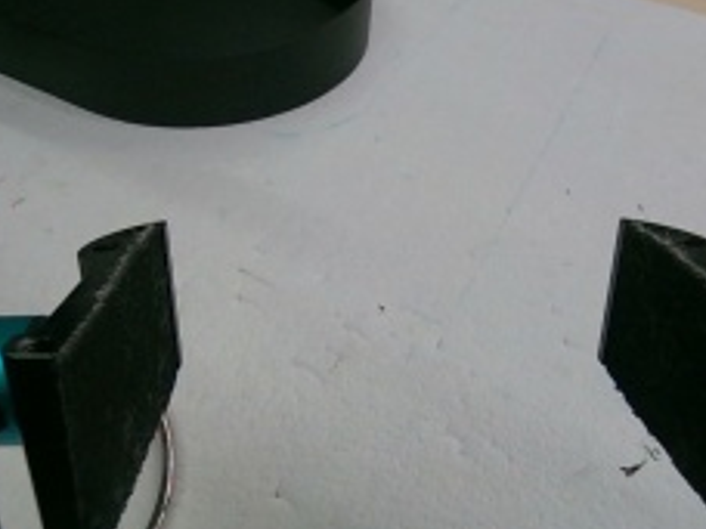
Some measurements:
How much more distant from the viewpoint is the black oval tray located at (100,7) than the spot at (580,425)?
13.9 cm
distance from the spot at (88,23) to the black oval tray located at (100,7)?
1.5 cm
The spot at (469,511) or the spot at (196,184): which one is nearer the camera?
The spot at (469,511)
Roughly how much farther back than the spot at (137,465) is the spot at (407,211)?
14.3 cm
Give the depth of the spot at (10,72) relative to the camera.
27.3 cm
